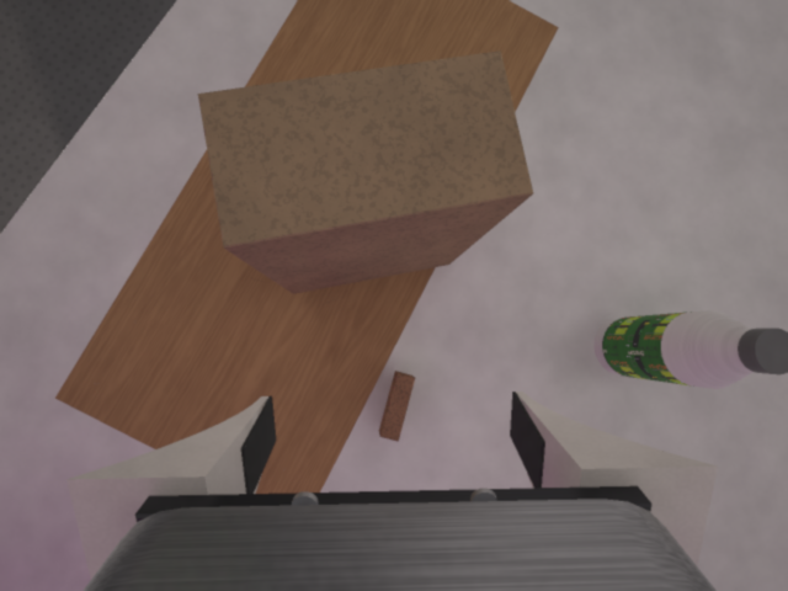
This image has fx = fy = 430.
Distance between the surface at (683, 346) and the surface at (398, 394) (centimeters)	23.0 centimeters
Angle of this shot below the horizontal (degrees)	83°
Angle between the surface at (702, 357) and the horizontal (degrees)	63°
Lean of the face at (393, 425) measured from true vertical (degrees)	90°
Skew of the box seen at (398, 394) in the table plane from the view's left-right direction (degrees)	75°
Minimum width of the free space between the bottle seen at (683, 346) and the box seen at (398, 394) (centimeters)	18.9 centimeters
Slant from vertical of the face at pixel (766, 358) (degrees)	89°
